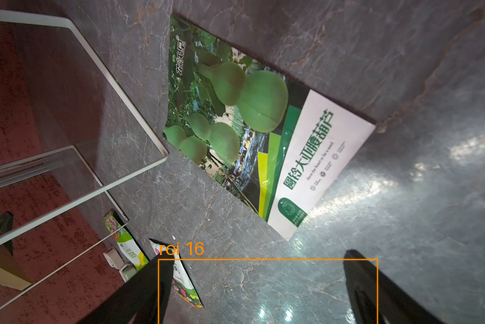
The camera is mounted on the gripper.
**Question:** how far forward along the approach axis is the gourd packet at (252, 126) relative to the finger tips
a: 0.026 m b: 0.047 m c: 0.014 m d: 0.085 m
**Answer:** d

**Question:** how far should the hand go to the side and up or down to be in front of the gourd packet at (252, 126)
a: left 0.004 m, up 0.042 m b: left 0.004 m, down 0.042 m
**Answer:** a

